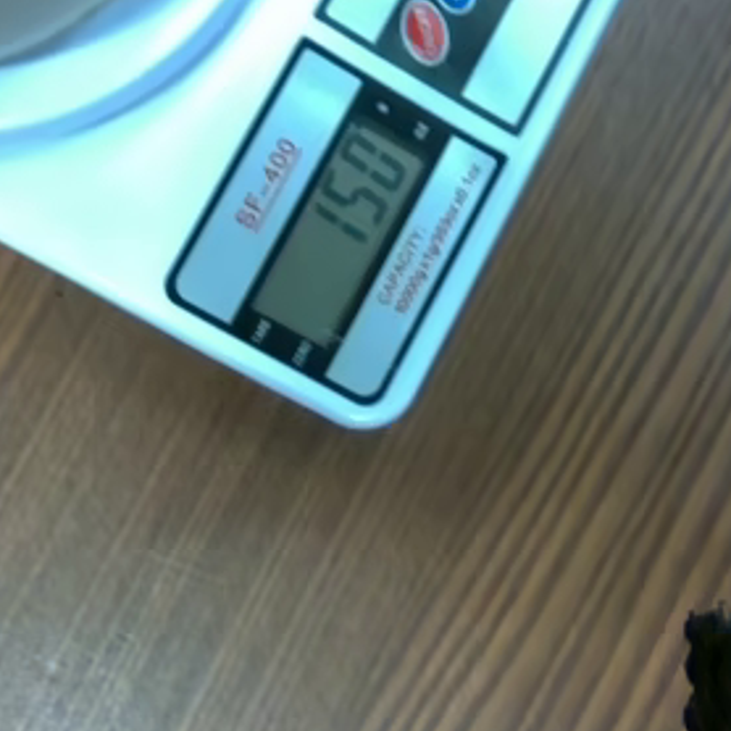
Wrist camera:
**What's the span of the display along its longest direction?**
0.050 m.

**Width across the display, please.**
0.019 m.

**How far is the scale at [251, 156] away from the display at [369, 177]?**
0.028 m.

